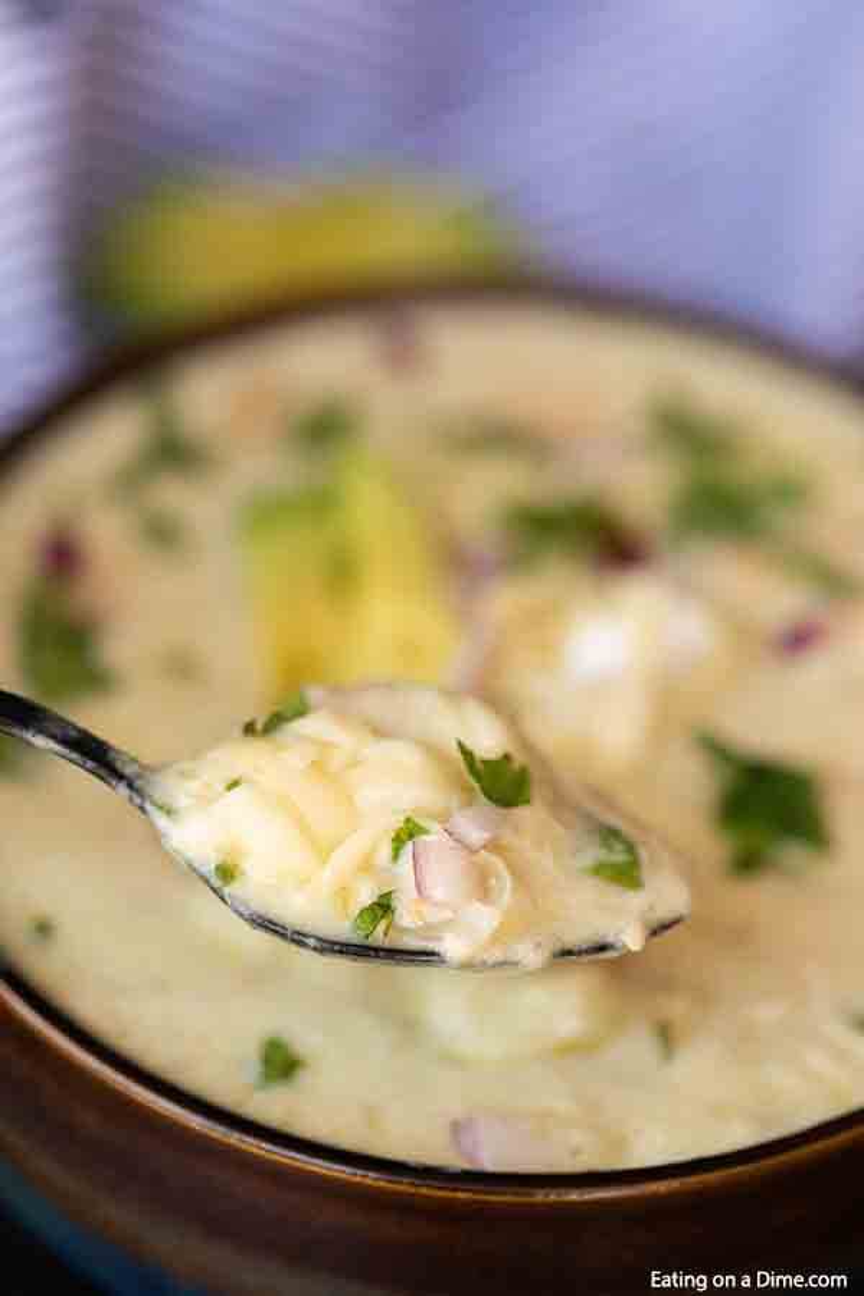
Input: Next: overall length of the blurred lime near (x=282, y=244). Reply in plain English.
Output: It measures roughly 6.5 centimeters.
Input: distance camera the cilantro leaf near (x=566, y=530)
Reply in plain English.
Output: It's roughly 34.1 centimeters from the lens.
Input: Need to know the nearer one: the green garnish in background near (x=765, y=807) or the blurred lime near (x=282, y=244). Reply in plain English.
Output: Looks like the green garnish in background.
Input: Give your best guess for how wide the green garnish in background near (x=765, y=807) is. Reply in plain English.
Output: Maybe 1.1 centimeters.
